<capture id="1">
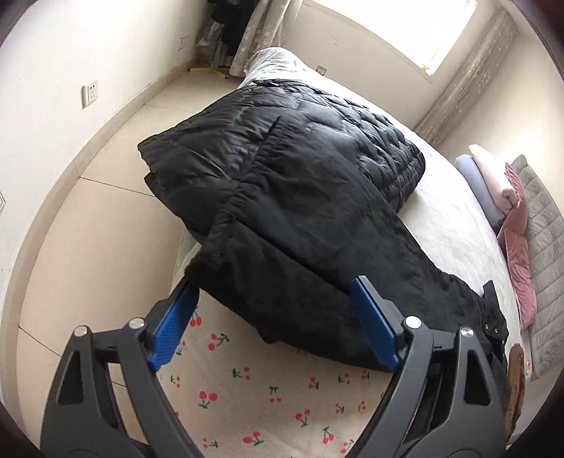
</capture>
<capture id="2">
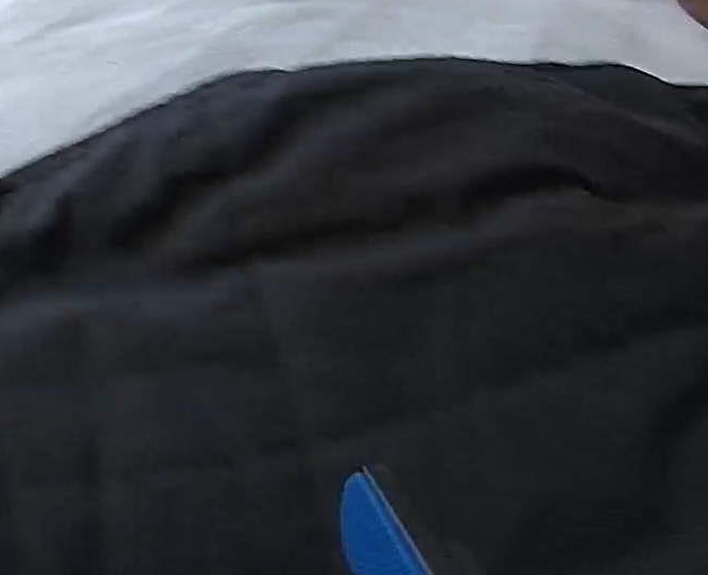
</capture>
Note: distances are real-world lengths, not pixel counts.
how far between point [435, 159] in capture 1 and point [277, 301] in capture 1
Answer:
1151 mm
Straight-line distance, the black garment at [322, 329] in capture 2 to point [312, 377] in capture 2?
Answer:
16 mm
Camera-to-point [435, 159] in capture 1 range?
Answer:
844 mm
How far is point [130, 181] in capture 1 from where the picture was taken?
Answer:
608 mm
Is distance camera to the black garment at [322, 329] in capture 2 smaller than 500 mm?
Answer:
Yes
